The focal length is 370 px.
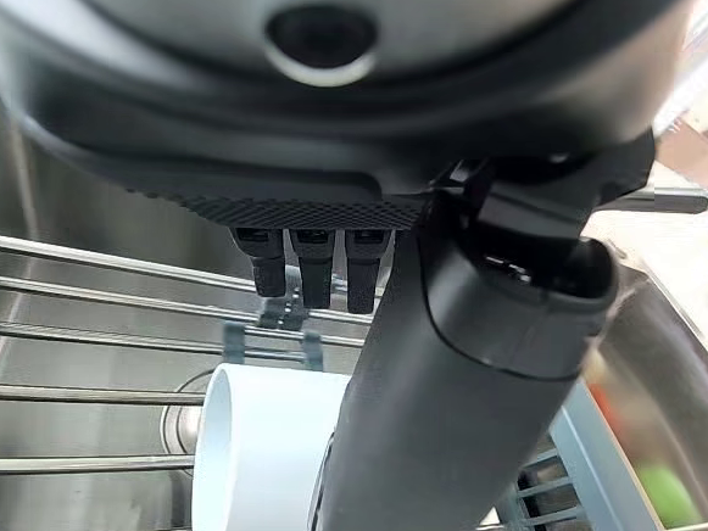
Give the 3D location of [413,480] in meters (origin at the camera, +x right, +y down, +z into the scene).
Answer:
(0.013, 0.046, 0.076)

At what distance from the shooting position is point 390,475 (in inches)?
3.05

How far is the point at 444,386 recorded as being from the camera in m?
0.068

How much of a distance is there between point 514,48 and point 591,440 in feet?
0.836

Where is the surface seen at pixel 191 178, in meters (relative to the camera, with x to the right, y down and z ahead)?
(-0.029, -0.016, 0.068)

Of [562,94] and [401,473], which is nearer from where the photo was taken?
[562,94]

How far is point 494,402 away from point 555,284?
0.024 m

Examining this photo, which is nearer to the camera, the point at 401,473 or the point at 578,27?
the point at 578,27

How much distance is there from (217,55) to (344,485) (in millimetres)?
87

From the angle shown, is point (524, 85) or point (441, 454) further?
point (441, 454)

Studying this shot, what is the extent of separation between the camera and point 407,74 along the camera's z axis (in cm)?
5.1

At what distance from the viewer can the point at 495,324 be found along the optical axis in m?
0.060

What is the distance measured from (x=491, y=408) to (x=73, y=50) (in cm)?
8.4

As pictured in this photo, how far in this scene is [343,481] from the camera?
0.277ft

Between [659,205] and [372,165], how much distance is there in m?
0.191

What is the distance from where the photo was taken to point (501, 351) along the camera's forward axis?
62 millimetres

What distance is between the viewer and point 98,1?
4.5cm

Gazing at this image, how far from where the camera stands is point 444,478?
0.075 meters

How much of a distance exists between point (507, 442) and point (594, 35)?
0.067 m

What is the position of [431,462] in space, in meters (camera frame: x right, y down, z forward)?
(0.016, 0.041, 0.074)

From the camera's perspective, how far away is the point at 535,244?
0.062m
